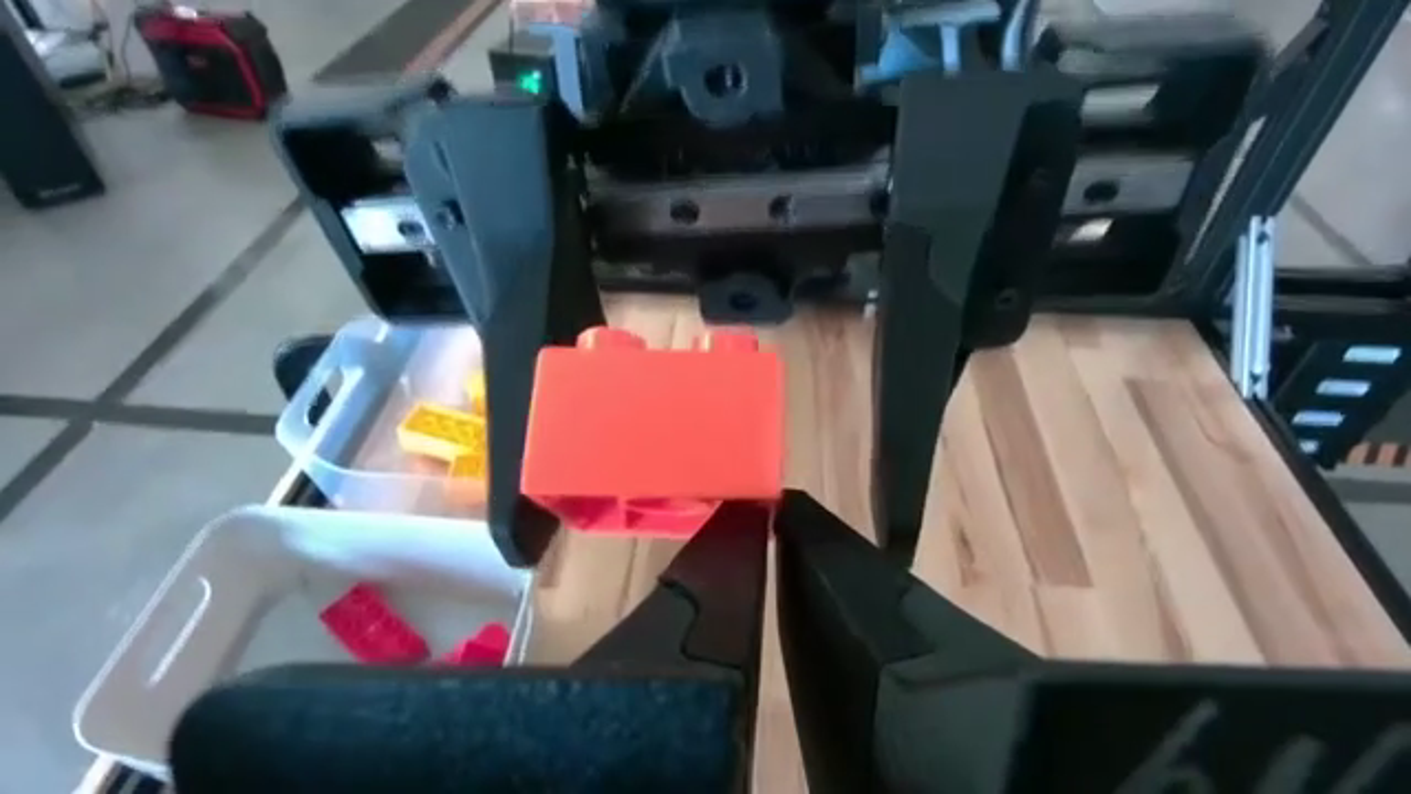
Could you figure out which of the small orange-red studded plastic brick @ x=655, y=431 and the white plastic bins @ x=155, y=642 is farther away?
Of the two, the small orange-red studded plastic brick @ x=655, y=431 and the white plastic bins @ x=155, y=642, the farther is the white plastic bins.

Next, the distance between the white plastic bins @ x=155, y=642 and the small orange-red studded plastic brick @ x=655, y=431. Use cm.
The real-world distance between the white plastic bins @ x=155, y=642 and the small orange-red studded plastic brick @ x=655, y=431 is approximately 40.2 cm.

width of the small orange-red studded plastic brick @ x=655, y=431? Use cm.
To grasp the small orange-red studded plastic brick @ x=655, y=431, the gripper must open about 3.6 cm.

